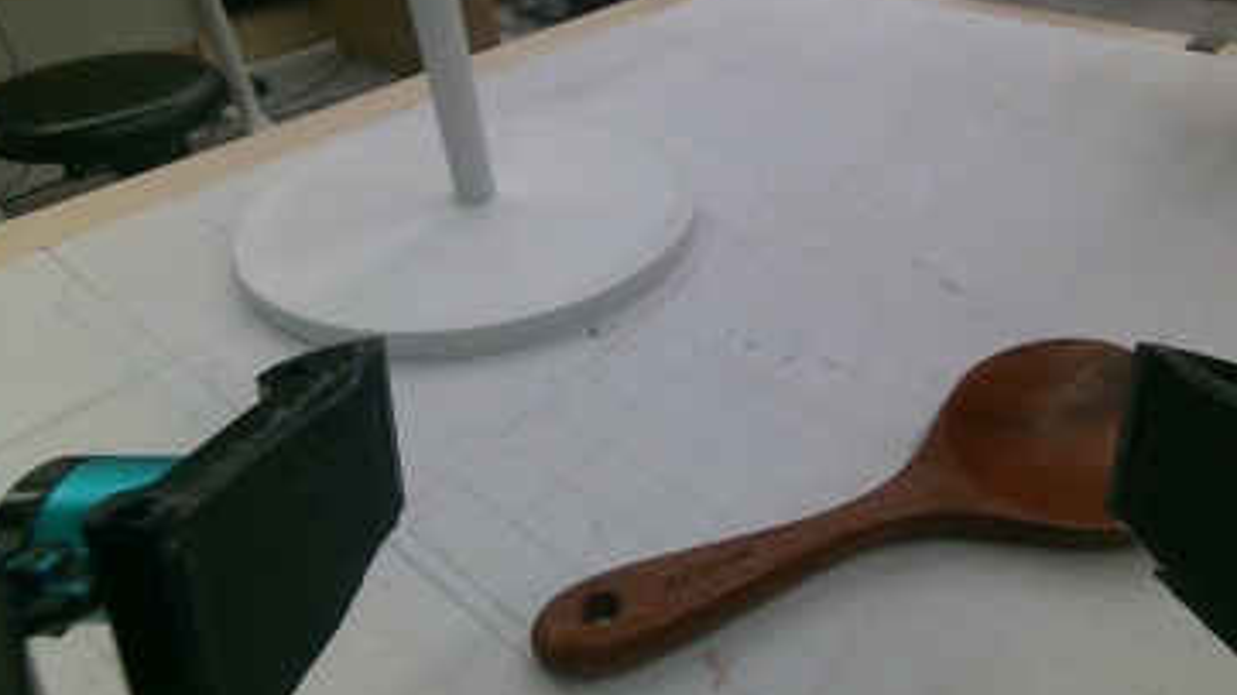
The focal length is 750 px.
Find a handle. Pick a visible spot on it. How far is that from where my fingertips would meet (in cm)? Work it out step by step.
Where the fingertips would meet: pixel (742, 377), depth ≈ 11.4 cm
Handle: pixel (639, 611), depth ≈ 18.2 cm
Forward = object depth − fingertip depth = 18.2 − 11.4 = 6.8 cm
Right of the fingertips ≈ -1.9 cm
Down from the fingertips ≈ 6.2 cm
Total distance = √(forward² + right² + down²) = √(6.8² + (-1.9)² + 6.2²) = 9.4 cm
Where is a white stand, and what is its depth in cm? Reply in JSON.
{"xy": [388, 251], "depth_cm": 31.4}
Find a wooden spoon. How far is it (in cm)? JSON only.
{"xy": [1002, 477], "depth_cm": 21.5}
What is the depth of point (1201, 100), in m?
0.460
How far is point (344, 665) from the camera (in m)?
0.184
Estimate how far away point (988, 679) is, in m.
0.180
